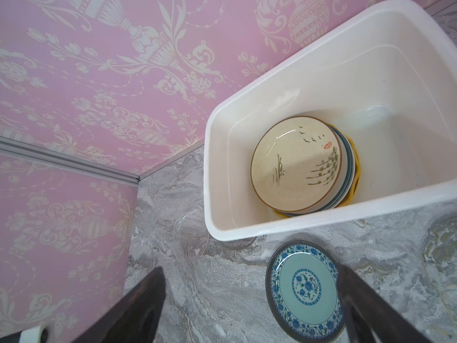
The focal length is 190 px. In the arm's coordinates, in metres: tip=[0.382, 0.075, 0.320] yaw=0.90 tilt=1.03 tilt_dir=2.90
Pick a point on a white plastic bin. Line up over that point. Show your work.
White plastic bin: at (436, 190)
Where the gripper would land: (352, 264)
Offset right in the image ≈ 0.102 m
Offset up in the image ≈ 0.055 m
Image right, in the arm's axes = (cos(yaw), sin(yaw)) = (cos(0.90), sin(0.90)) = (0.622, 0.783)
Image up, in the arm's axes = (-sin(yaw), cos(yaw)) = (-0.783, 0.622)
Move = offset right × image right + offset up × image up = 0.102 × (0.622, 0.783) + 0.055 × (-0.783, 0.622) = (0.020, 0.114) m
Target = tip + move = (0.382, 0.075) + (0.020, 0.114) = (0.402, 0.189) m
Length of the move = √(0.020² + 0.114²) = 0.116 m
Lined up already (within 0.02 m)? 0.116 ≥ 0.02, so no
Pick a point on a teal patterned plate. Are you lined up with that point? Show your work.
Teal patterned plate: at (303, 291)
Where the gripper would land: (352, 264)
Offset right in the image ≈ -0.092 m
Offset up in the image ≈ -0.042 m
Image right, in the arm's axes = (cos(yaw), sin(yaw)) = (cos(0.90), sin(0.90)) = (0.622, 0.783)
Image up, in the arm's axes = (-sin(yaw), cos(yaw)) = (-0.783, 0.622)
Move = offset right × image right + offset up × image up = -0.092 × (0.622, 0.783) + (-0.042) × (-0.783, 0.622) = (-0.024, -0.098) m
Target = tip + move = (0.382, 0.075) + (-0.024, -0.098) = (0.358, -0.023) m
Length of the move = √((-0.024)² + (-0.098)²) = 0.101 m
Lined up (within 0.02 m)? 0.101 ≥ 0.02, so no
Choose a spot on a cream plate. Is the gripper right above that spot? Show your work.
Cream plate: at (296, 163)
Where the gripper would land: (352, 264)
Offset right in the image ≈ -0.058 m
Offset up in the image ≈ 0.170 m
Image right, in the arm's axes = (cos(yaw), sin(yaw)) = (cos(0.90), sin(0.90)) = (0.622, 0.783)
Image up, in the arm's axes = (-sin(yaw), cos(yaw)) = (-0.783, 0.622)
Move = offset right × image right + offset up × image up = -0.058 × (0.622, 0.783) + 0.170 × (-0.783, 0.622) = (-0.169, 0.060) m
Target = tip + move = (0.382, 0.075) + (-0.169, 0.060) = (0.213, 0.135) m
Length of the move = √((-0.169)² + 0.060²) = 0.179 m
Lined up (within 0.02 m)? 0.179 ≥ 0.02, so no
